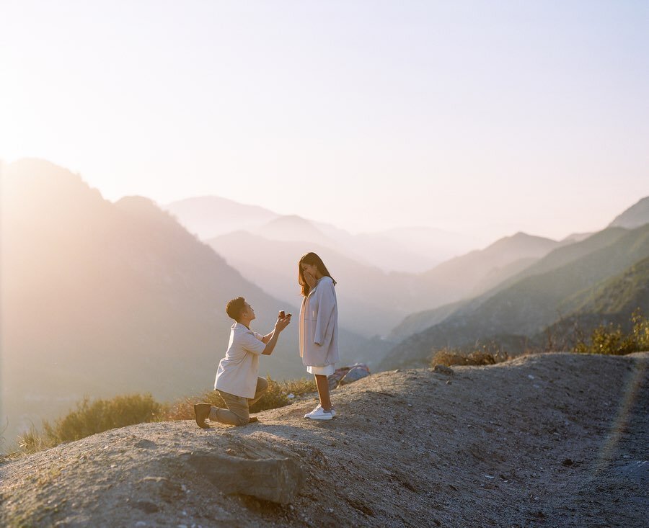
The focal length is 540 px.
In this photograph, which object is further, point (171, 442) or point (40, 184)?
point (40, 184)

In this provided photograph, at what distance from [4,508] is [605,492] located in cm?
622

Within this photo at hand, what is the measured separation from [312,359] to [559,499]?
3.34m

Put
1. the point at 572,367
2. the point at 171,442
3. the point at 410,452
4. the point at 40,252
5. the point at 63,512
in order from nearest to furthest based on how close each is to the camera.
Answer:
the point at 63,512, the point at 171,442, the point at 410,452, the point at 572,367, the point at 40,252

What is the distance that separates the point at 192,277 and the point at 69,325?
72.9 feet

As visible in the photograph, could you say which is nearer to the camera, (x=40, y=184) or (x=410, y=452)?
(x=410, y=452)

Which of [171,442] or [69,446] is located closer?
[171,442]

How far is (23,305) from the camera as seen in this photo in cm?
5369

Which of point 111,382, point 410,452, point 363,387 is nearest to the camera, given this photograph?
point 410,452

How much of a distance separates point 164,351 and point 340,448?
56.4m

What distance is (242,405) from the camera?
698 cm

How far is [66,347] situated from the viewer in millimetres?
51125

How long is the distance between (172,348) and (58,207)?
77.7 ft

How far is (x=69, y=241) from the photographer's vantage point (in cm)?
6319

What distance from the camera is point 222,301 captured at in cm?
7550

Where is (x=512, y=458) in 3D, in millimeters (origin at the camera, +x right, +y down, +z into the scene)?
(2745, 2845, 7848)

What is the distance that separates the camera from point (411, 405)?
865 centimetres

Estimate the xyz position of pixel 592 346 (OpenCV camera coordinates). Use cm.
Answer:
(807, 250, 1619)

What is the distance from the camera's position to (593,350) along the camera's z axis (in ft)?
52.2

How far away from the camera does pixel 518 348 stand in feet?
121

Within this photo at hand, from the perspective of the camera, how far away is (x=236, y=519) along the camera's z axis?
3.71 m

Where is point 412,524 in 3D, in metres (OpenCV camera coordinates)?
(0.78, 2.33, 4.80)

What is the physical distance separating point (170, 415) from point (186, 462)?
20.9 ft
